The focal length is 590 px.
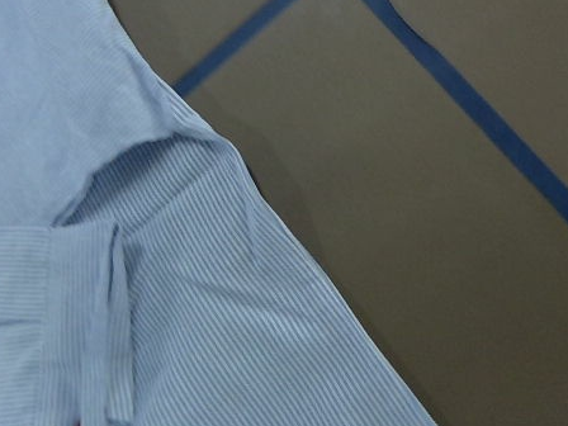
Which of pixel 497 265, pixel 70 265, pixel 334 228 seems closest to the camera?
pixel 497 265

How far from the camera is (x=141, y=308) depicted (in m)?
0.284

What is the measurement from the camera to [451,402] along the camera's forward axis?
0.244 metres

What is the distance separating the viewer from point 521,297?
24.0 cm

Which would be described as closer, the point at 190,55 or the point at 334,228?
the point at 334,228

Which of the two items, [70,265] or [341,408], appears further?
[70,265]

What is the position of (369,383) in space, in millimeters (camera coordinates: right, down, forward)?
(37, 73, 253)

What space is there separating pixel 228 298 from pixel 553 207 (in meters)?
0.149

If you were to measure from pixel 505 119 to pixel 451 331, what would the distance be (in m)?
0.094

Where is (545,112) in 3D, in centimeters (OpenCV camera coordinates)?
(11.2, -4.3, 24.4)

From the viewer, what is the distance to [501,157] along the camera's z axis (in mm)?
248

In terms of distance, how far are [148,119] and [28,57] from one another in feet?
0.293

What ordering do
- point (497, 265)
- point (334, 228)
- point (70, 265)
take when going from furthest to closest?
point (70, 265)
point (334, 228)
point (497, 265)

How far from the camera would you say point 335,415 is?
0.841ft

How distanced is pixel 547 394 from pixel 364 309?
8.1 cm

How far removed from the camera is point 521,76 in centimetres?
24.9

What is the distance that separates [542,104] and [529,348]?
103 millimetres

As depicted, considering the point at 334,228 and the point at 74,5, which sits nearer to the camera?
the point at 334,228

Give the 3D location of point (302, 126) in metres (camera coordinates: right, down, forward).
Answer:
(0.009, -0.041, 0.277)

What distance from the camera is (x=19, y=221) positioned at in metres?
0.313

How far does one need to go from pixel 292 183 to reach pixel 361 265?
51mm

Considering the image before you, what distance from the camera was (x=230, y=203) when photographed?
281 mm

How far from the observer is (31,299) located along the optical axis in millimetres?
300
